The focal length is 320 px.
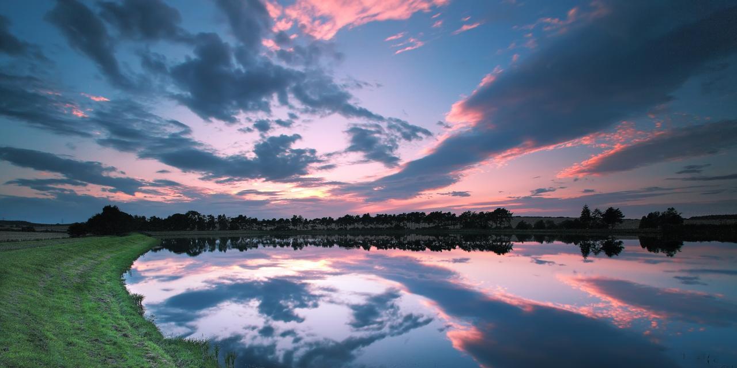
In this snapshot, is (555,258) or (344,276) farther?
(555,258)

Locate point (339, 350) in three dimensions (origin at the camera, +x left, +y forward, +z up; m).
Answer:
(1.39, 15.06, -7.98)

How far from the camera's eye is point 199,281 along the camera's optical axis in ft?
110

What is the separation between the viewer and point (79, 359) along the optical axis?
10.5m

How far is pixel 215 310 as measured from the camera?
22278 mm

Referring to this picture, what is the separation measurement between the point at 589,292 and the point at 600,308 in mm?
5433

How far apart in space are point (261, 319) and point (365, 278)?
15.9 m

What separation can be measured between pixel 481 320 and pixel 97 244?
2450 inches

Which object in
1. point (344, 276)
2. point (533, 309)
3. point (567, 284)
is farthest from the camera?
point (344, 276)

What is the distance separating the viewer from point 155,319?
19.8 metres

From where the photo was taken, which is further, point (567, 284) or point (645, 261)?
point (645, 261)

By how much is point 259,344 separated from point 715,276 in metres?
44.7

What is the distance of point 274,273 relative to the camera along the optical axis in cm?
3939

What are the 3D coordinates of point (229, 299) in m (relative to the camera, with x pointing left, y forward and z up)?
(11.17, 25.46, -9.40)

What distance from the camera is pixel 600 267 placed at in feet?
129

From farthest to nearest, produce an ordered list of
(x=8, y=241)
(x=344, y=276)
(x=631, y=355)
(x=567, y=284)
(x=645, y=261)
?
(x=8, y=241), (x=645, y=261), (x=344, y=276), (x=567, y=284), (x=631, y=355)

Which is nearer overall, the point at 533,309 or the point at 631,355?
the point at 631,355

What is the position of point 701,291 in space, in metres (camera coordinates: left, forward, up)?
(-27.47, 26.11, -8.97)

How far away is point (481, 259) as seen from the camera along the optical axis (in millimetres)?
50179

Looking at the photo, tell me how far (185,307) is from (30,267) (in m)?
11.5

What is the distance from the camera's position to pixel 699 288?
27115mm

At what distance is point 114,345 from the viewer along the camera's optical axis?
1272 centimetres

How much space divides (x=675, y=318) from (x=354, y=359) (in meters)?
20.0
